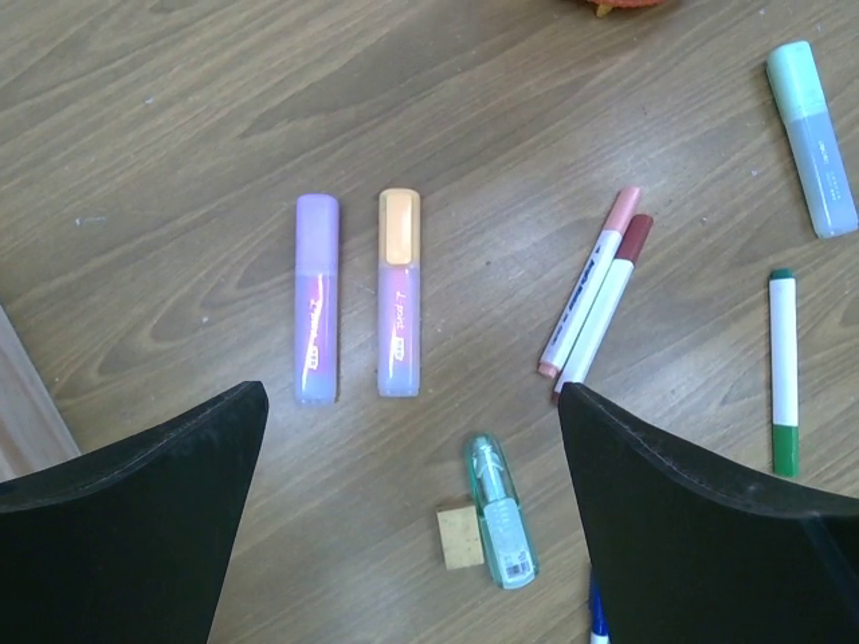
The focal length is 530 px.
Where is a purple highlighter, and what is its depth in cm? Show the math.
Location: (317, 211)
Opposite edges: (315, 404), (317, 195)
Size in pixels = sqrt((317 - 315)^2 + (404 - 195)^2) = 209 px
Real size: about 11.6 cm
Distance = focal length * real size / size in pixels = 530 * 11.6 / 209 = 29.4 cm
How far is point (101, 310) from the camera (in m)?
0.302
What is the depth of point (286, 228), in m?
0.309
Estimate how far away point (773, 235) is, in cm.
32.0
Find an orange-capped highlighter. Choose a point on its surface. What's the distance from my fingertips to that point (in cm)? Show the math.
Where the fingertips would meet: pixel (410, 394), depth: about 14.9 cm
Orange-capped highlighter: pixel (397, 201), depth: about 29.5 cm
Forward = object depth - fingertip depth = 29.5 - 14.9 = 14.6 cm
Right of the fingertips: about -1.3 cm
Down from the fingertips: about -9.0 cm
Total distance = sqrt(forward^2 + right^2 + down^2) = sqrt(14.6^2 + (-1.3)^2 + (-9.0)^2) = 17.2 cm
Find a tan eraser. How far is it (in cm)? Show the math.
Location: (458, 522)
Opposite edges: (455, 507), (465, 567)
Size in pixels = sqrt((465 - 455)^2 + (567 - 507)^2) = 61 px
Real size: about 3.3 cm
Distance = focal length * real size / size in pixels = 530 * 3.3 / 61 = 28.7 cm
